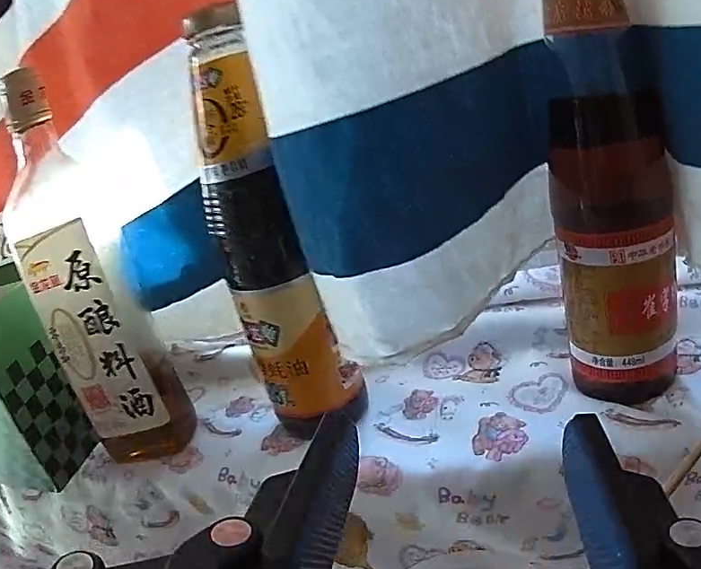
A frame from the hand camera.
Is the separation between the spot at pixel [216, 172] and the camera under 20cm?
nope
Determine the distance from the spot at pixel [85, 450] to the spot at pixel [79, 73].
25.8cm
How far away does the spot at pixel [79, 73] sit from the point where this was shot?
29.4cm
